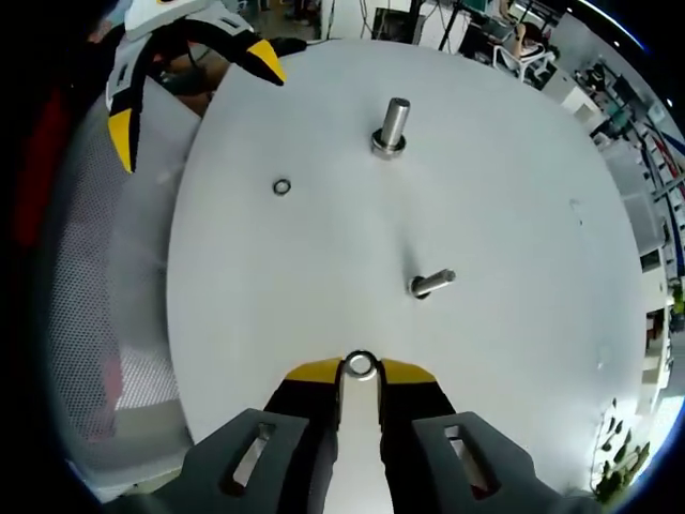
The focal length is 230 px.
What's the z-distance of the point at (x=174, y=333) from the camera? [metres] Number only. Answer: 0.157
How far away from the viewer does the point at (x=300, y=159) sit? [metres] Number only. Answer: 0.210
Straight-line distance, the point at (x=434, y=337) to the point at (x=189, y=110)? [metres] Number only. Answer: 0.407
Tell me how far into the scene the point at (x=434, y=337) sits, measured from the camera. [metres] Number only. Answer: 0.175
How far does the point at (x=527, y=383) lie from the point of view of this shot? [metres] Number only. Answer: 0.166
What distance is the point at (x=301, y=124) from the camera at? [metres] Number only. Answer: 0.224
